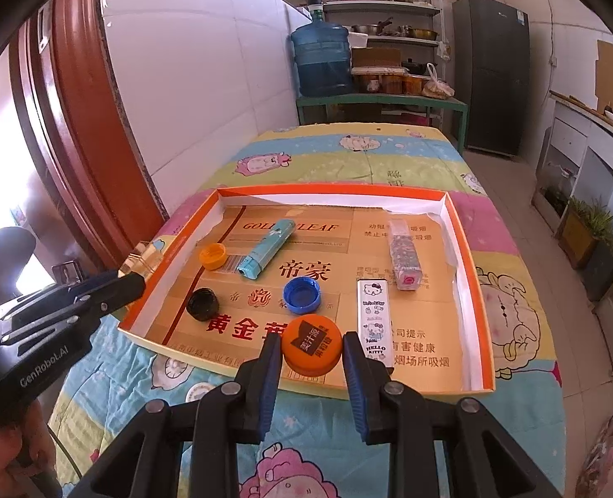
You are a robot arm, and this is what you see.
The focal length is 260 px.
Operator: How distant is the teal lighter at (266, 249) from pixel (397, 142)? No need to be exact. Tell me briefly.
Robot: It comes to 41cm.
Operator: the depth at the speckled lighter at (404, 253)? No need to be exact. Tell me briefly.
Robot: 21cm.
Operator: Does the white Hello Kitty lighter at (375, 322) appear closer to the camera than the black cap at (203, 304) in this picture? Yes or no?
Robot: yes
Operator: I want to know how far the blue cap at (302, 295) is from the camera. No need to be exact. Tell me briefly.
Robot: The depth is 21cm.
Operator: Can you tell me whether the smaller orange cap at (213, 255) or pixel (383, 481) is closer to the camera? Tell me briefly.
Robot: I'd say pixel (383, 481).
